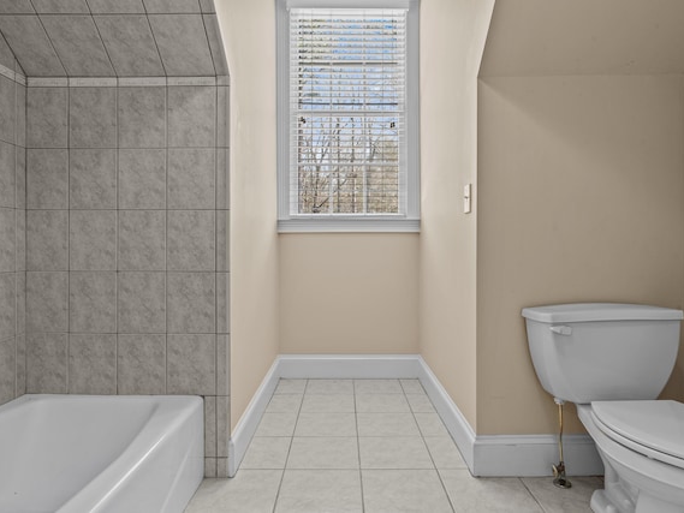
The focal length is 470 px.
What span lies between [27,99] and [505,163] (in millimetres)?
1887

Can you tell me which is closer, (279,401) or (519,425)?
(519,425)

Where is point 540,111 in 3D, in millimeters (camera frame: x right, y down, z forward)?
(786, -577, 1852)

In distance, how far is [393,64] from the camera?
130 inches

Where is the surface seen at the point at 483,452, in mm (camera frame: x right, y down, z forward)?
(563, 777, 1852)

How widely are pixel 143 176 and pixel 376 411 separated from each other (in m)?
1.67

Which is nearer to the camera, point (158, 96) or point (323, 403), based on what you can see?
point (158, 96)

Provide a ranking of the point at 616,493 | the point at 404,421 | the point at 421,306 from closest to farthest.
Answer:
the point at 616,493, the point at 404,421, the point at 421,306

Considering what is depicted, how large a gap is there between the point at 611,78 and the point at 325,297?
6.72ft

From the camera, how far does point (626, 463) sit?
1.33 metres

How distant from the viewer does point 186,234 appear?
1828mm

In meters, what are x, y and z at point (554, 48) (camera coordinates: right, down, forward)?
(0.80, -0.78, 1.75)

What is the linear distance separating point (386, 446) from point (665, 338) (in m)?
1.20

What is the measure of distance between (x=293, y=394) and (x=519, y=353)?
1463 mm

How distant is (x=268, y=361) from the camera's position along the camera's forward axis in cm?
282

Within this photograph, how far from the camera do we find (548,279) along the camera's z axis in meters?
1.87

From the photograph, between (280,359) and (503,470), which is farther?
(280,359)

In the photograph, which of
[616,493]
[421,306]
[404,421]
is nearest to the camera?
[616,493]

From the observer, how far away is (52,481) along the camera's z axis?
158cm

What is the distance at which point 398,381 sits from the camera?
3.10 meters

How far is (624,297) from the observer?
73.5 inches

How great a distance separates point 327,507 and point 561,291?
1211mm

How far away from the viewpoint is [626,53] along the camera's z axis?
178 cm
